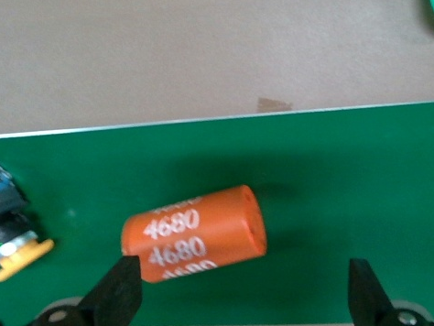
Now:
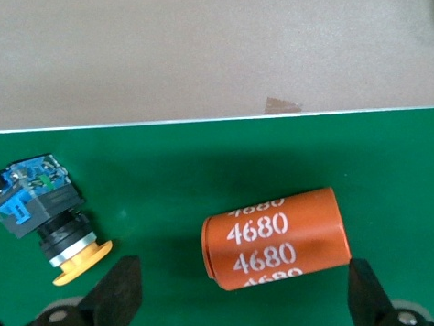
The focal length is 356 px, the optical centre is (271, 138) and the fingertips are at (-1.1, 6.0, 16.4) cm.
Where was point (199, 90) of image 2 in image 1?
[193, 92]
